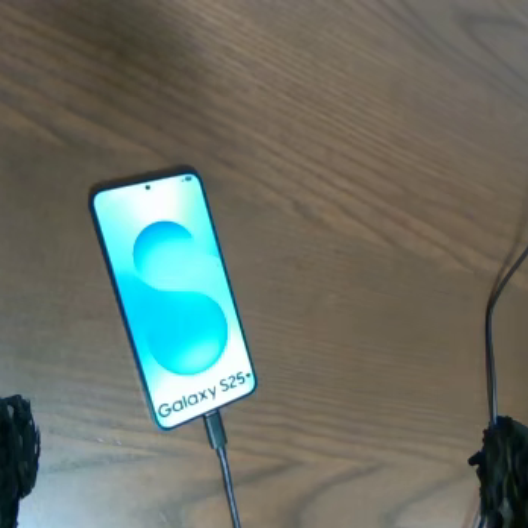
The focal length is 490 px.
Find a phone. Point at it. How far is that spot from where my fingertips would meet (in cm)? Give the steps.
Where the fingertips would meet: pixel (253, 448), depth ≈ 9.5 cm
Phone: pixel (149, 207), depth ≈ 31.1 cm
Forward = object depth - fingertip depth = 31.1 - 9.5 = 21.6 cm
Right of the fingertips ≈ -6.8 cm
Down from the fingertips ≈ -7.6 cm
Distance = sqrt(forward^2 + right^2 + down^2) = sqrt(21.6^2 + (-6.8)^2 + (-7.6)^2) = 23.9 cm
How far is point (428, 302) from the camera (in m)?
0.436
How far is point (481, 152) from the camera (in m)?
0.481
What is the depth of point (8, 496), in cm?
9.2
